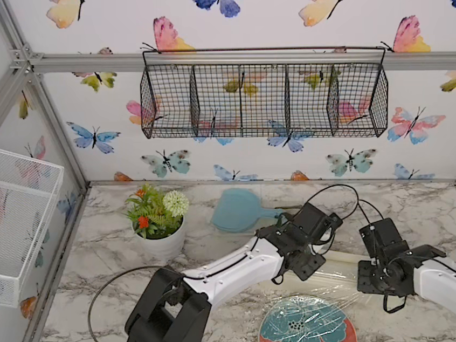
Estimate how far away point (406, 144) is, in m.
1.163
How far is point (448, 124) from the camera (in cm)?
111.8
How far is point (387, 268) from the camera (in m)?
0.675
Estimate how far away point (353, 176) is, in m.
1.259
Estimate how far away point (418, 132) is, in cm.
114.0
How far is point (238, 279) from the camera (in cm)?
60.1
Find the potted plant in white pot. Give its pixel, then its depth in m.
(157, 217), 0.941 m
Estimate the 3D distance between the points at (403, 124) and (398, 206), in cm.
23.3
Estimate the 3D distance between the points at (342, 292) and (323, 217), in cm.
25.4
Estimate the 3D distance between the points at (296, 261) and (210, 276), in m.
0.189
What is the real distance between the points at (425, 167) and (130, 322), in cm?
101.0
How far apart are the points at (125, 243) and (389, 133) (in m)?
0.796
